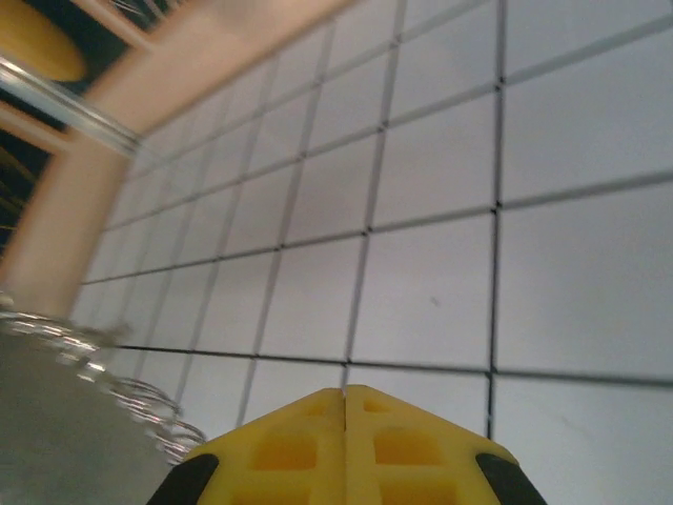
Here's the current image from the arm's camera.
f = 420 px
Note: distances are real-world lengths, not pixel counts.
How far is pixel (291, 25) to pixel (588, 177)? Answer in a sentence.

As the crow flies, pixel (291, 25) to pixel (588, 177) is 45.2 cm.

What's the depth of pixel (291, 25) in this frame? Answer in a sentence.

Judging by eye, pixel (291, 25) is 54.1 cm from the camera.

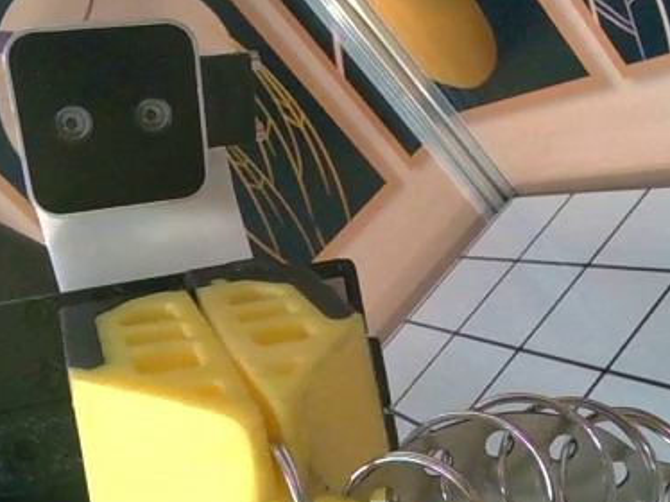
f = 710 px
How far is pixel (380, 303) to pixel (18, 476)? Answer in a sentence.

As the crow flies, pixel (380, 303) to pixel (18, 476) is 70.2 cm.

What's the depth of pixel (215, 242) in this frame? Answer in a sentence.

Judging by eye, pixel (215, 242) is 18.0 cm from the camera.

